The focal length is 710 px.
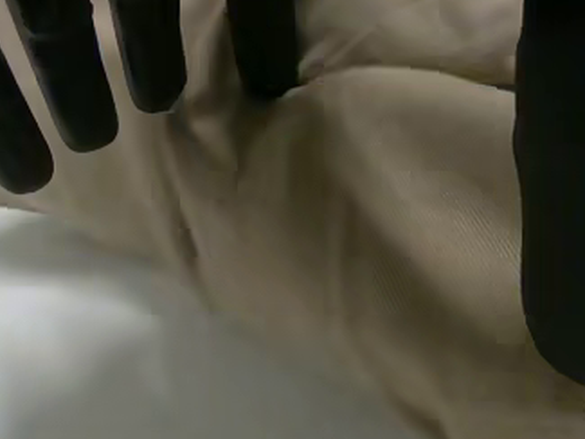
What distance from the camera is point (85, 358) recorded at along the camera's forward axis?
1.118 ft

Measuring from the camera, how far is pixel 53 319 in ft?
1.21

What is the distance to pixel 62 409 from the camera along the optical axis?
313 millimetres

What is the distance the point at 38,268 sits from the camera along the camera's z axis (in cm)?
41.2

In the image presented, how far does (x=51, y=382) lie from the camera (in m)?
0.33

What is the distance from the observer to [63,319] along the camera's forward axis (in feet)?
1.21
